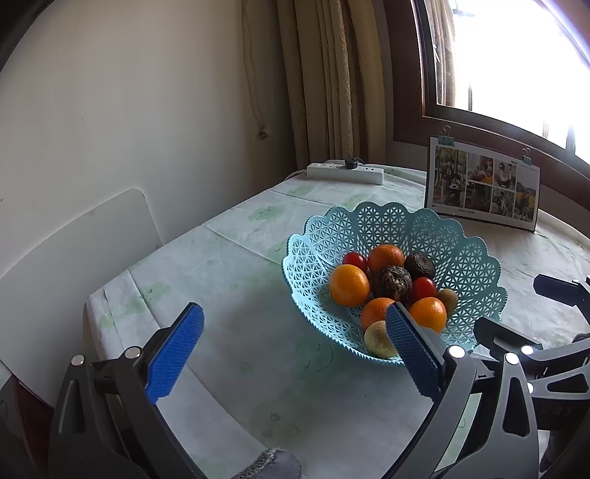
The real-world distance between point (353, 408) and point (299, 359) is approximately 6.1 centimeters.
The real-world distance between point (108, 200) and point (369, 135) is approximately 84.7 centimeters.
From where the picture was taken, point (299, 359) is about 16.9 centimeters away.
